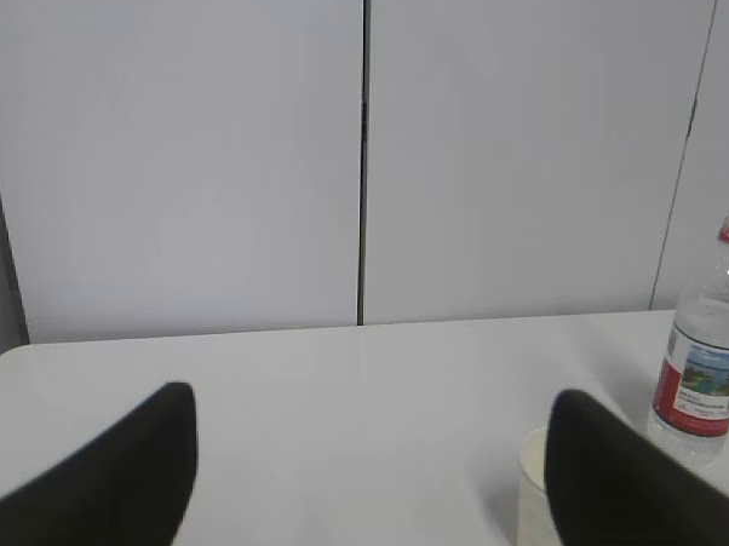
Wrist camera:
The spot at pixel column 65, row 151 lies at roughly 24.9 inches from the camera.
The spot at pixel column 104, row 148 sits 25.0 inches from the camera.
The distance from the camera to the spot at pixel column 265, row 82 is 24.6 inches.
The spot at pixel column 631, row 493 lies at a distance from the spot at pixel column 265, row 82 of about 23.7 inches.
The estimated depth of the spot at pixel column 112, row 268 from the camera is 27.2 inches.
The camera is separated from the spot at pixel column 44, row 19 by 22.7 inches.
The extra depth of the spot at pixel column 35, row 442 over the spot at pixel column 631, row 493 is 18.0 inches.
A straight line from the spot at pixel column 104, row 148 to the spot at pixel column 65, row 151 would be 1.6 inches long.
